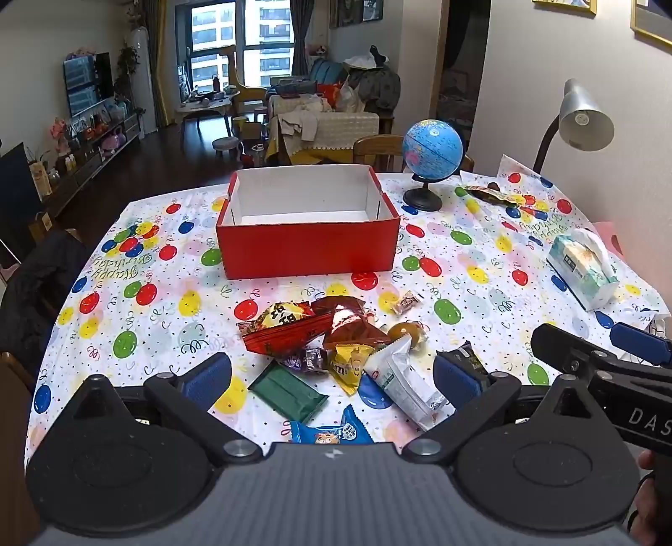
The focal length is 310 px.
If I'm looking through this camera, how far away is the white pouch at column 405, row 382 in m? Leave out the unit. 0.33
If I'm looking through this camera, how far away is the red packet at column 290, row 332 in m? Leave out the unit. 0.36
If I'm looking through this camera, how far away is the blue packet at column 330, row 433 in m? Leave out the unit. 0.29
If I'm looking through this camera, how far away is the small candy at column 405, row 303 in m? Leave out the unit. 0.46
